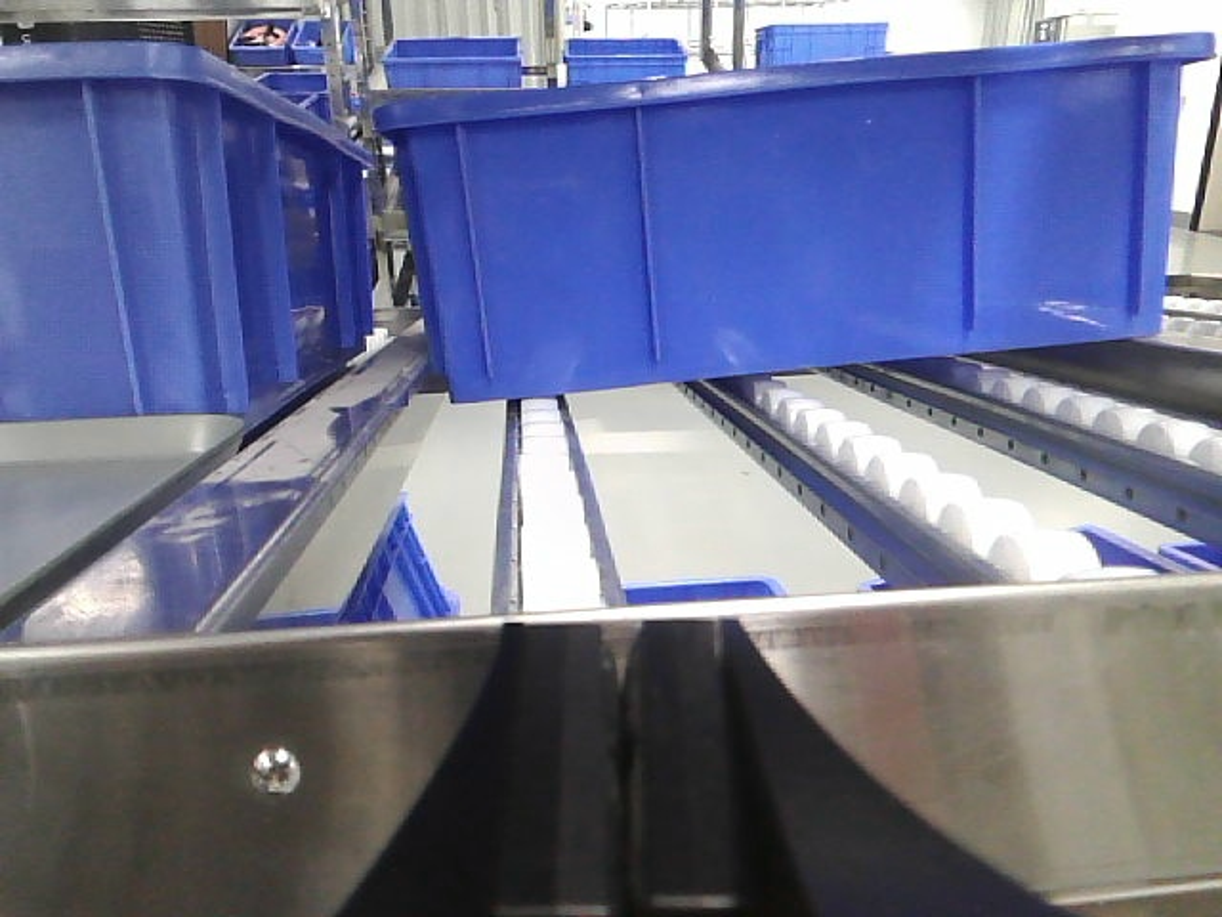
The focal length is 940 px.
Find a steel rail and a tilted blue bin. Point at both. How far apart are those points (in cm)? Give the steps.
Steel rail: pixel (231, 747), depth ≈ 16.6 cm
Tilted blue bin: pixel (802, 213), depth ≈ 54.8 cm
Gap in the image plane ≈ 25.3 cm
Depth gap = 54.8 - 16.6 = 38.2 cm
Straight-line distance = sqrt(gap in the image plane^2 + depth gap^2) = sqrt(25.3^2 + 38.2^2) = 45.8 cm
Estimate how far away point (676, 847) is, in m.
0.07
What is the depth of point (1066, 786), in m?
0.17
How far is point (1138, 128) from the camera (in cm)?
54.1
